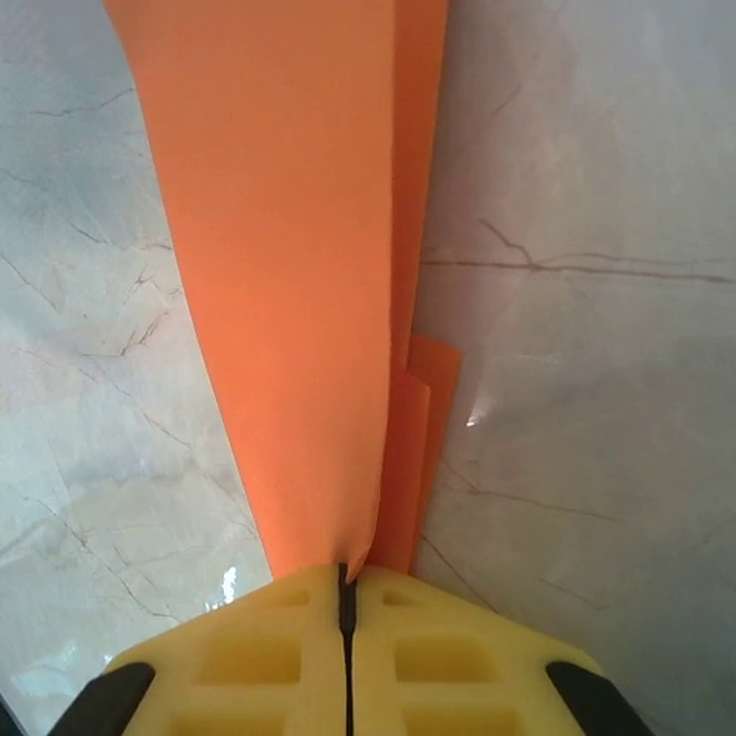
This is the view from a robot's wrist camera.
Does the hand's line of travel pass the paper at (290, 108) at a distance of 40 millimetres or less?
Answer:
no
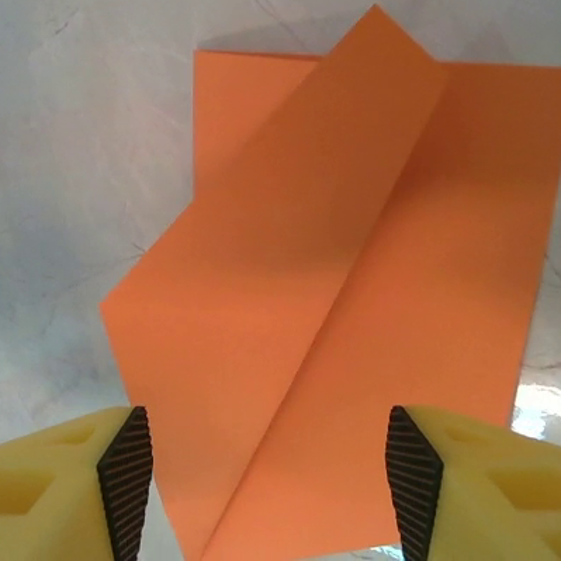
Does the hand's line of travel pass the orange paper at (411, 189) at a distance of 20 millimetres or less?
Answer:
no
